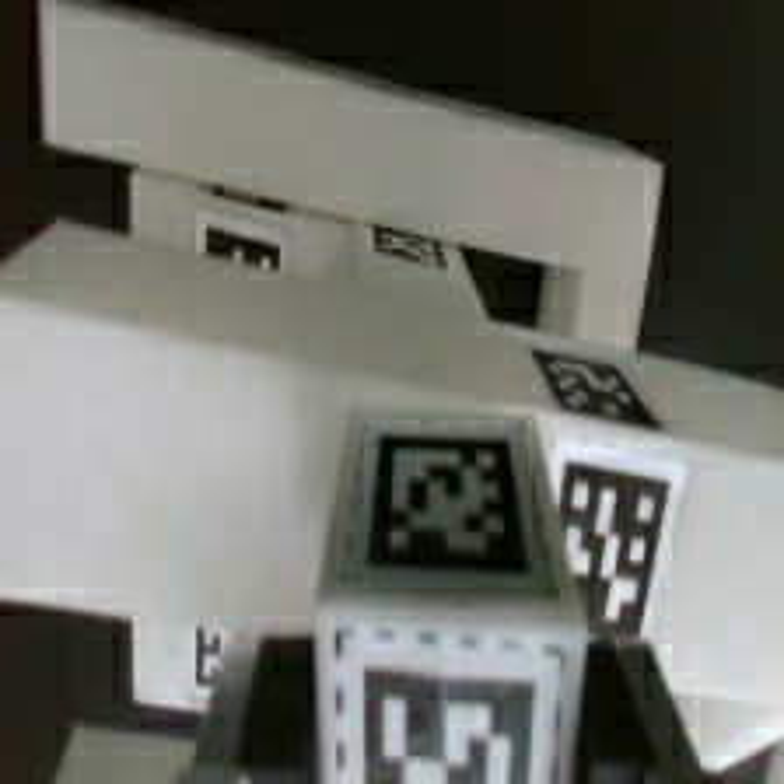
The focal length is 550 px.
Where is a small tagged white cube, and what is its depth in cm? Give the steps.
Location: (449, 631)
Opposite edges: (320, 598), (575, 598)
Span in pixels = 575 − 320 = 255 px
Actual span ≈ 3.0 cm
Distance = focal length × actual span ÷ span in pixels = 550 × 3.0 ÷ 255 = 6.5 cm
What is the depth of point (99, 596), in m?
0.098
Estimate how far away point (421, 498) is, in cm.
7.5
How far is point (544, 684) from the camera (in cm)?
6.4
